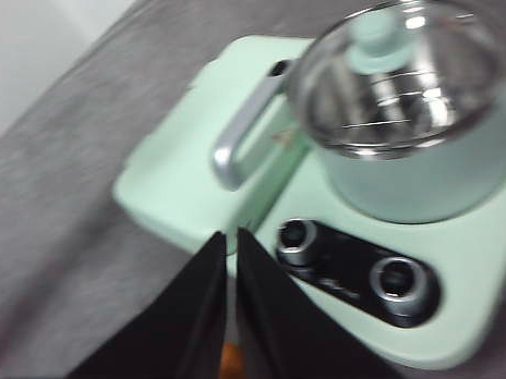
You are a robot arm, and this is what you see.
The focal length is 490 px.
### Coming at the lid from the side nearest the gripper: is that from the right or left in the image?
Left

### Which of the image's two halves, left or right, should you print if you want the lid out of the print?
Left

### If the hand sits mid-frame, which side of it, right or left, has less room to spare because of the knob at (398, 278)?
Right

